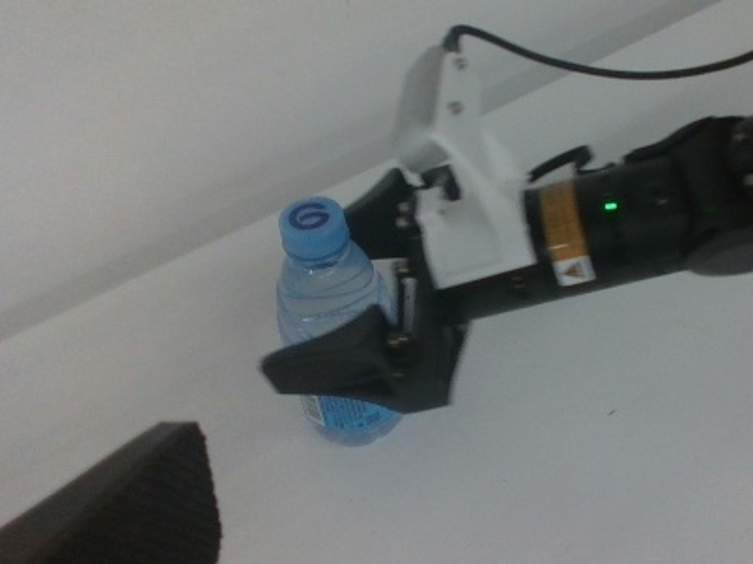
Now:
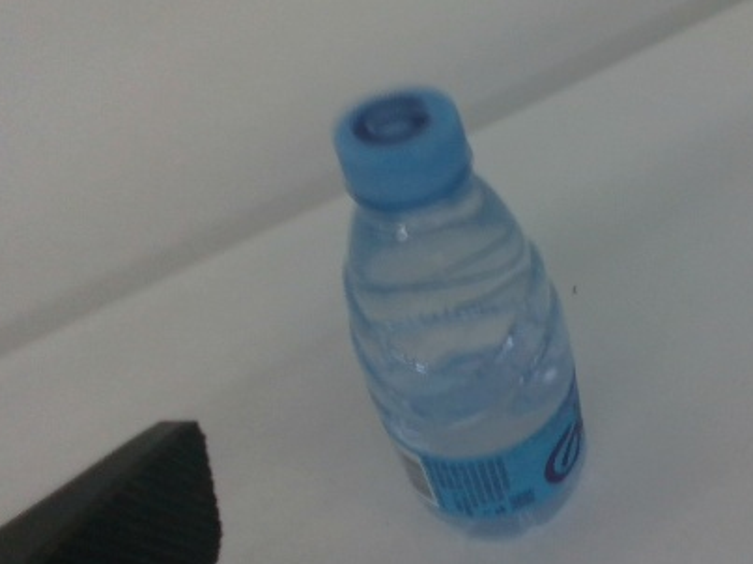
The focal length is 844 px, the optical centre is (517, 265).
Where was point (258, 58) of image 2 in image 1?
[188, 130]
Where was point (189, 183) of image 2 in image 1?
[131, 216]
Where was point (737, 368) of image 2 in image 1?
[504, 343]
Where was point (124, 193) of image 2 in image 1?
[84, 223]
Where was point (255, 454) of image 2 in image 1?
[198, 401]
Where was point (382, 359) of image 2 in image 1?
[296, 336]
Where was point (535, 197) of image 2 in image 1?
hidden
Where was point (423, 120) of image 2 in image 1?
[325, 216]
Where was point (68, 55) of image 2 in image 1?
[55, 130]
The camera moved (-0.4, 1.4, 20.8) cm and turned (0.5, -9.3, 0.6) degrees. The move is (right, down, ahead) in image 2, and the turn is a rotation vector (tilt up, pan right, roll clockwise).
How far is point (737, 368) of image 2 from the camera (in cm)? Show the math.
In image 1: (504, 343)
Lens distortion: small
Without the rotation = (504, 343) rotated by (-0.5, 9.3, -0.6) degrees = (643, 351)
Disparity in x = 643 - 737 = -94 px
Pixels from centre = 643 - 517 = 126 px
Depth = (focal length * move right - pixels from centre * move ahead) / disparity = (844 * (-0.4) - 126 * 20.8) / (-94) = (-337.6 - 2620.8) / (-94) = -2958.4 / (-94) = 31.5 cm
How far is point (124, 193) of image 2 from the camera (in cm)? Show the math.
In image 1: (84, 223)
Lens distortion: small
Without the rotation = (84, 223) rotated by (-0.5, 9.3, -0.6) degrees = (245, 236)
Disparity in x = 245 - 124 = 121 px
Pixels from centre = 245 - 517 = -272 px
Depth = (focal length * move right - pixels from centre * move ahead) / disparity = (844 * (-0.4) - (-272) * 20.8) / 121 = (-337.6 - (-5657.6)) / 121 = 5320 / 121 = 44.0 cm
